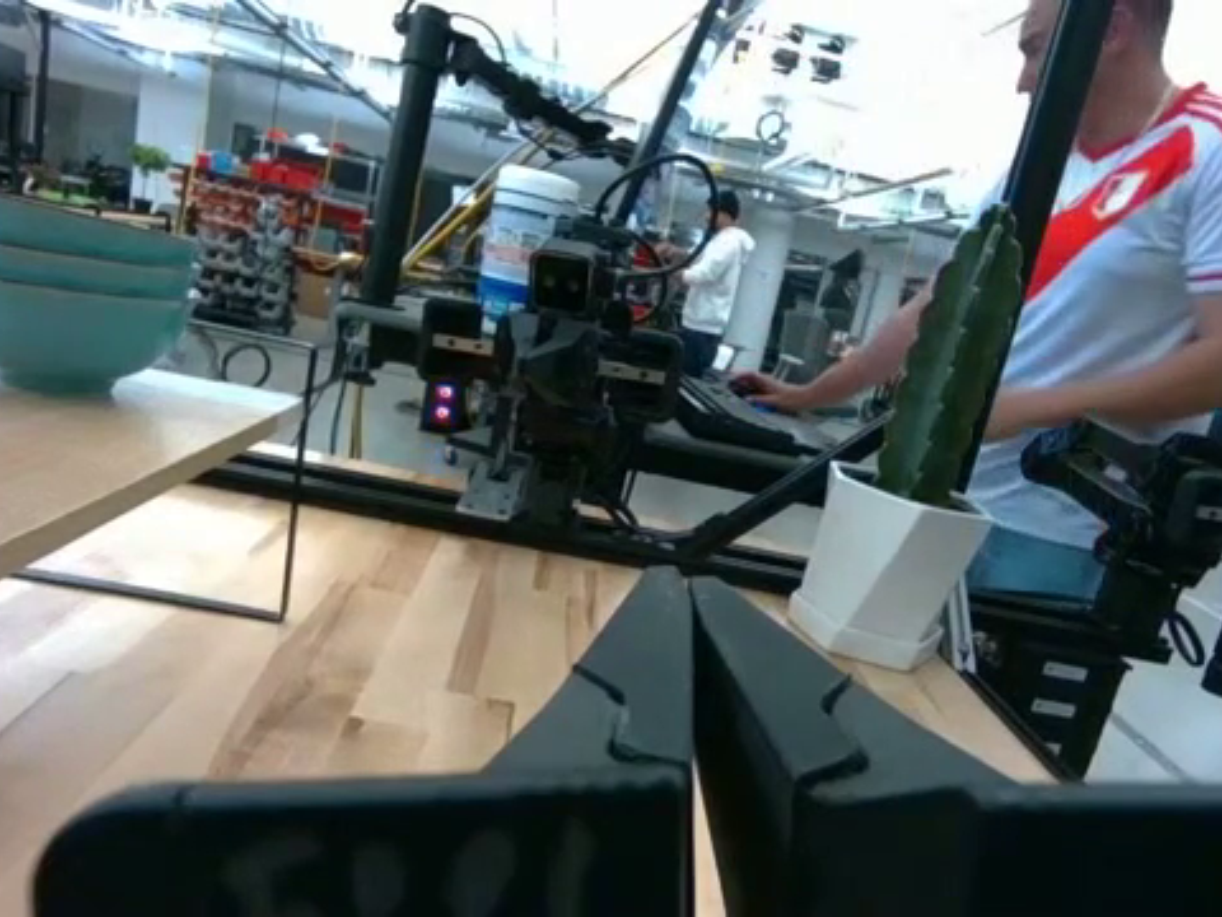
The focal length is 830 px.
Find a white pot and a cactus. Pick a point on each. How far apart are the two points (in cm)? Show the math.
White pot: at (899, 546), depth: about 73.1 cm
Cactus: at (966, 322), depth: about 67.0 cm
Gap across the image: about 19.2 cm
Depth gap = 73.1 - 67.0 = 6.1 cm
Distance = sqrt(gap across the image^2 + depth gap^2) = sqrt(19.2^2 + 6.1^2) = 20.1 cm
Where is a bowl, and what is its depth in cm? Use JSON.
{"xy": [62, 340], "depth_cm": 38.7}
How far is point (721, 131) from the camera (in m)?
4.906
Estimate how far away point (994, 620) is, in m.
0.904
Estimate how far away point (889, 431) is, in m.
0.779
